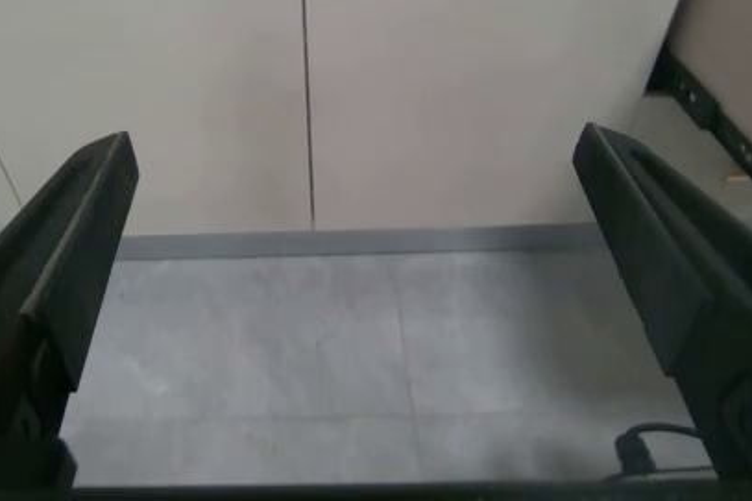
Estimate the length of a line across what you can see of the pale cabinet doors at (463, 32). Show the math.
True size ≈ 41.4 cm
Endpoints: (307, 32), (664, 32)
Size in pixels = 664 - 307 = 357 px
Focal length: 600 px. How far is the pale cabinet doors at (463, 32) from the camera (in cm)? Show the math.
Distance from the camera = focal length × true size / size in pixels = 600 × 41.4 / 357 = 69.6 cm
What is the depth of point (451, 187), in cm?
85.4
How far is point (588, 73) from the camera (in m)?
0.72
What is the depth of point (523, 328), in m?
0.89
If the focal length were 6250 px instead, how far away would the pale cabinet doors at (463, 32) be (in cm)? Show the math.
Distance from the camera = focal length × true size / size in pixels = 6250 × 41.4 / 357 = 724.8 cm
